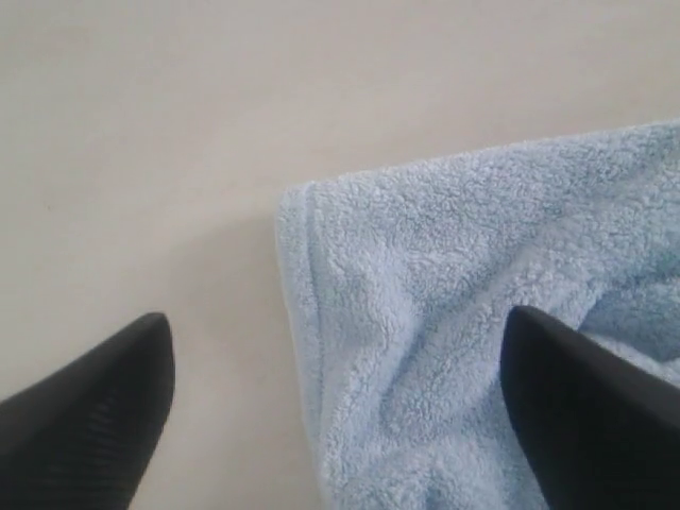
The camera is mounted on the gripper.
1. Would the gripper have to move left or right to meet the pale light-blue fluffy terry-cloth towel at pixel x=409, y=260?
Right.
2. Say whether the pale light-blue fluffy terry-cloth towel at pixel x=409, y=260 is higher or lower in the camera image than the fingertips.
Higher.
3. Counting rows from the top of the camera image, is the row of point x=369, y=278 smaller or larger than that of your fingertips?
Smaller.
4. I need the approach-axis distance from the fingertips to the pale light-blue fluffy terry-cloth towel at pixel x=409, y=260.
11 cm.
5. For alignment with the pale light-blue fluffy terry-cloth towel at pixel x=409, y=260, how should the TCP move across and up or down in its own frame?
Right 3 cm; down 2 cm.
